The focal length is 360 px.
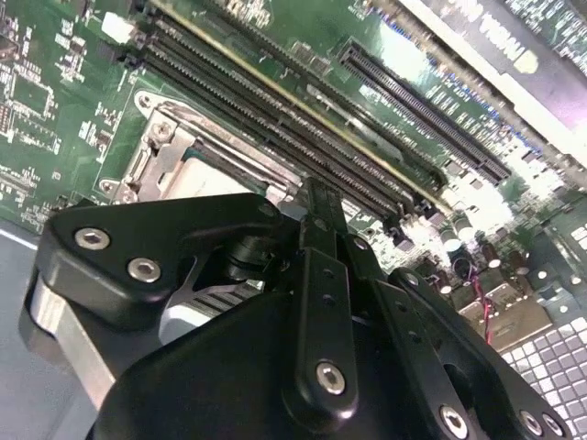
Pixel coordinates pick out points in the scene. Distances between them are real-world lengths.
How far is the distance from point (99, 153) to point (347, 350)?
164 mm

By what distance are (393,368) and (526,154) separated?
5.24 inches

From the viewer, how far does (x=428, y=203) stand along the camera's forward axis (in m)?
0.165

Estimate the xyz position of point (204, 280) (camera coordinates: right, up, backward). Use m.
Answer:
(-0.025, -0.019, -0.106)

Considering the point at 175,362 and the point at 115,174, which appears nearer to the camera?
the point at 175,362

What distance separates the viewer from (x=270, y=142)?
166 millimetres

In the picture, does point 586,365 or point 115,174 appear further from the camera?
point 115,174

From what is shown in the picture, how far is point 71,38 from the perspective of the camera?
0.490 feet

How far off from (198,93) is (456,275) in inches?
6.54

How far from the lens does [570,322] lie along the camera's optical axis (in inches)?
6.61

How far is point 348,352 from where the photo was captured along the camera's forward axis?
7.2cm

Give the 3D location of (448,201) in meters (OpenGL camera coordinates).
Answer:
(0.068, 0.007, -0.157)

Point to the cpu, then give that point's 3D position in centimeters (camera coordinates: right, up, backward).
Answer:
(204, 175), at (-4.2, 2.0, -17.4)

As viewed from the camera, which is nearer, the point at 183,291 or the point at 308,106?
the point at 183,291

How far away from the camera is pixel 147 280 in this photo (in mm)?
71

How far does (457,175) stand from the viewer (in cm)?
17.1

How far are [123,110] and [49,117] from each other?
0.127ft

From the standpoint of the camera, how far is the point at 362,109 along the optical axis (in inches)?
6.16
